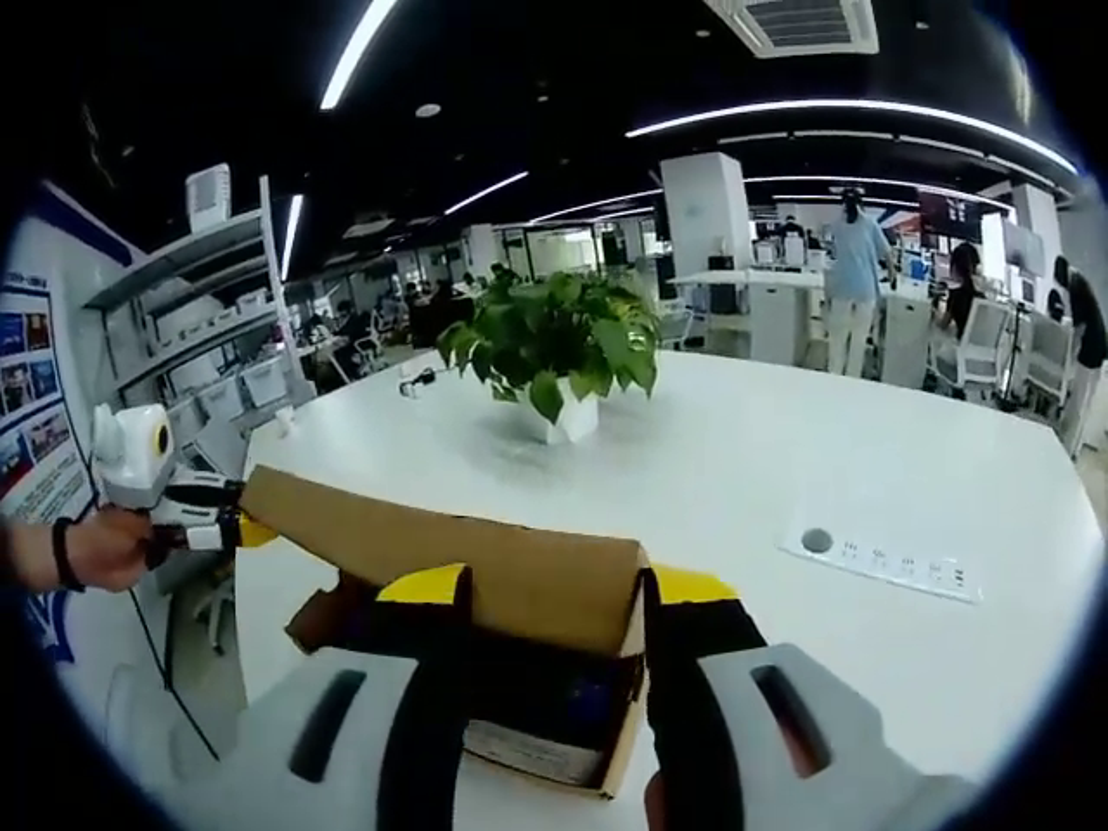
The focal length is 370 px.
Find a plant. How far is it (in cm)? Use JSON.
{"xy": [582, 329], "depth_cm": 53.0}
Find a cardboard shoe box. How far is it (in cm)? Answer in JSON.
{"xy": [544, 627], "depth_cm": 9.8}
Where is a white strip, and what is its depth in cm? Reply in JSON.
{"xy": [516, 177], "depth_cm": 473.9}
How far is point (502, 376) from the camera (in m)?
0.573
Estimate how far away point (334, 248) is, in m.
5.103
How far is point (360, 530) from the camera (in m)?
0.148
